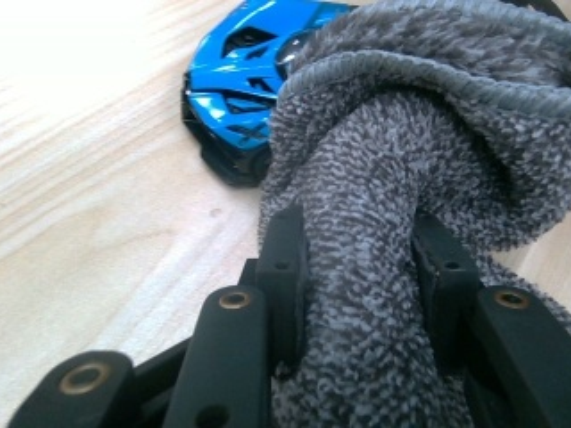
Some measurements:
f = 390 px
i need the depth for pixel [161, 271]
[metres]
0.119

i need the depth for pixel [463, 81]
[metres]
0.076

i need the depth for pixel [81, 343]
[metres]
0.108

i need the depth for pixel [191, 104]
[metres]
0.130

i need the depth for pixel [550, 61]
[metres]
0.073

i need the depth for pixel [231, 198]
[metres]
0.132

